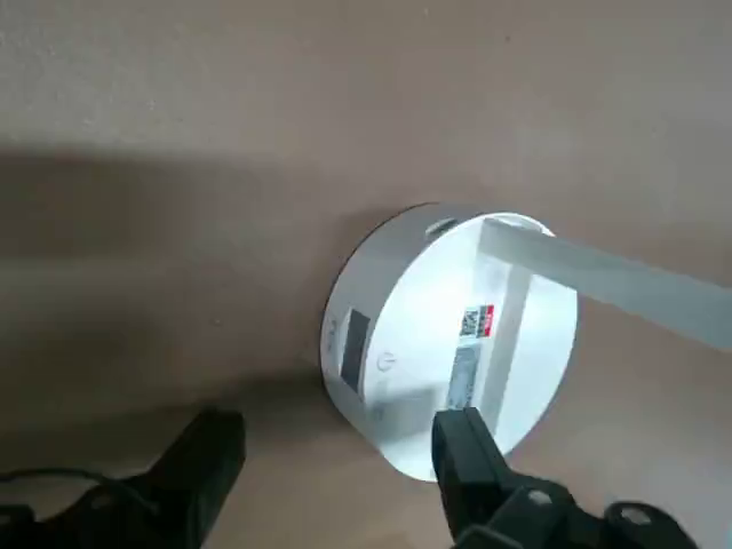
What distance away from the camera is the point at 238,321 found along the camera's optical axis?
0.534ft

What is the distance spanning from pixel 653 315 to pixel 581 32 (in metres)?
0.173

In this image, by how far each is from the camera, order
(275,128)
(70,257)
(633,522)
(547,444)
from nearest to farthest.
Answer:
1. (633,522)
2. (70,257)
3. (275,128)
4. (547,444)

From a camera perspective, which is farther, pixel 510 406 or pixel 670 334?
pixel 670 334

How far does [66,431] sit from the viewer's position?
14.2 cm

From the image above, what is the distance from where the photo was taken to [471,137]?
0.199m

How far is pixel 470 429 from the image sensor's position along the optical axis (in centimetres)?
12.6

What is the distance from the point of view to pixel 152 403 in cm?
15.3

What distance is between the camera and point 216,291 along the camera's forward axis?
0.156 meters

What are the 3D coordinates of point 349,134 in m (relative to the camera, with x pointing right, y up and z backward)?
(-0.008, 0.055, -0.168)

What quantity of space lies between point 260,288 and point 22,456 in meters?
0.090

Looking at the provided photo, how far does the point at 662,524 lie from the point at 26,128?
0.177m

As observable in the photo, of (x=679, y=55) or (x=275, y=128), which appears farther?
(x=679, y=55)

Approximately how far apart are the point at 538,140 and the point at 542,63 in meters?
0.035

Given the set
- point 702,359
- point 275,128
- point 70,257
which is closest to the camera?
point 70,257

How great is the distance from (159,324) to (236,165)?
0.060 m

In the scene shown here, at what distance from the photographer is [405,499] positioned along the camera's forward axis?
230mm

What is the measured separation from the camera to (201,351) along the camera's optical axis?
15.8 centimetres

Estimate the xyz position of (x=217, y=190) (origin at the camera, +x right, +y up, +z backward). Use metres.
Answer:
(-0.051, 0.030, -0.149)

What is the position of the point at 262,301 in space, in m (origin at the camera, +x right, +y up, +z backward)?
(-0.040, -0.008, -0.166)

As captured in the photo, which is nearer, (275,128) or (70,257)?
(70,257)

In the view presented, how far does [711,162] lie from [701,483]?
33.3 centimetres

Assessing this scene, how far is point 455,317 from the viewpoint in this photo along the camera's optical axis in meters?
0.169
